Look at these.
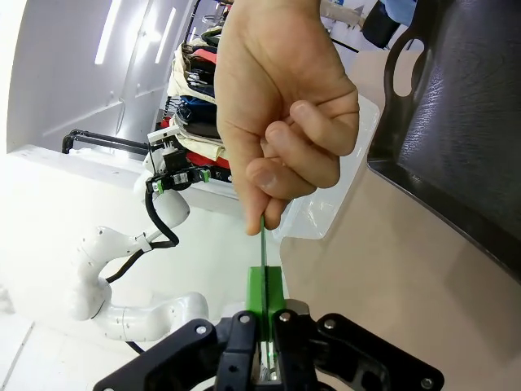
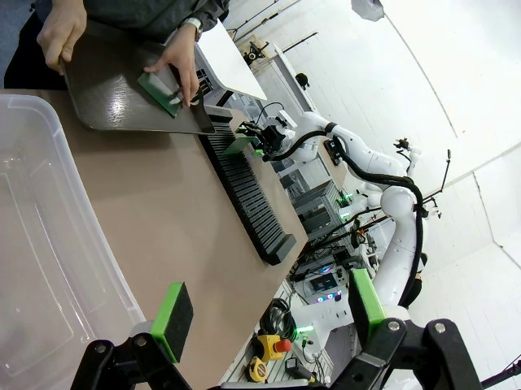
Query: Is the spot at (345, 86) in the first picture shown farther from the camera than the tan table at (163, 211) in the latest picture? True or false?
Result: false
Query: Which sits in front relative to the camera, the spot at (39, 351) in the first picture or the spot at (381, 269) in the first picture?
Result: the spot at (381, 269) in the first picture
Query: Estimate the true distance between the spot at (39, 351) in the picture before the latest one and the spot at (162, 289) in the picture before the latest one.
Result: 1668 millimetres
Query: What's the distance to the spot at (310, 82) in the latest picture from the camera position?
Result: 3051 millimetres
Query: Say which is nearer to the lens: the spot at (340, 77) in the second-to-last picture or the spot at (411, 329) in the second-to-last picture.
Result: the spot at (340, 77) in the second-to-last picture
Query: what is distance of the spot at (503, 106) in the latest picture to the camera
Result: 2363 millimetres
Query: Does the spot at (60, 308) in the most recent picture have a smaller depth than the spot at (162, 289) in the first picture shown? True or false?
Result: true
